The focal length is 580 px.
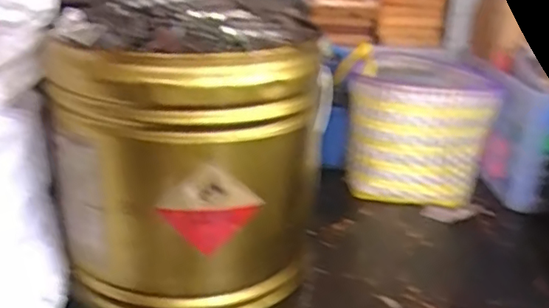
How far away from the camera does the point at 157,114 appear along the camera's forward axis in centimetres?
68.5

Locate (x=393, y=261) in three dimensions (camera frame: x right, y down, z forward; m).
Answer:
(0.232, 0.209, 1.120)

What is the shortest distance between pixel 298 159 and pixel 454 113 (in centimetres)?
60.5

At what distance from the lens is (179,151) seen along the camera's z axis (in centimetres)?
70.2

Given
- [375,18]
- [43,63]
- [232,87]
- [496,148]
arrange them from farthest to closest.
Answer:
[375,18]
[496,148]
[43,63]
[232,87]

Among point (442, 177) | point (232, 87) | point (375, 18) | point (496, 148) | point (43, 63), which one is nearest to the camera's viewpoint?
point (232, 87)

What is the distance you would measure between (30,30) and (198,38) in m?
0.270

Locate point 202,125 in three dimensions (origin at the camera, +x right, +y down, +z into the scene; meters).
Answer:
(-0.087, -0.034, 0.698)

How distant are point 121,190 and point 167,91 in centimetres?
14.7

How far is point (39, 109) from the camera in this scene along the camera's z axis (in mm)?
831

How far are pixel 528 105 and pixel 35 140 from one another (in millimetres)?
1037

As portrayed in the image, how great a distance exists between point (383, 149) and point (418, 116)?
0.366 ft

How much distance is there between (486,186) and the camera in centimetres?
140.1

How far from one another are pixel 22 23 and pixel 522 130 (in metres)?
1.057

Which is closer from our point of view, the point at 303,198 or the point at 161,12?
the point at 161,12

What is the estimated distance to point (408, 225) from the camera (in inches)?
49.92

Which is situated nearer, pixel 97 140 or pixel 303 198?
pixel 97 140

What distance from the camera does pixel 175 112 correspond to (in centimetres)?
68.6

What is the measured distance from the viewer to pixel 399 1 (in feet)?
5.556

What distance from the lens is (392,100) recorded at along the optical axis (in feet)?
4.117

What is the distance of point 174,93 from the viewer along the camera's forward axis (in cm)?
67.7

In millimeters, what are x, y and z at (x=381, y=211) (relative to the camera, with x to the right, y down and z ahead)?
(245, 131, 1324)
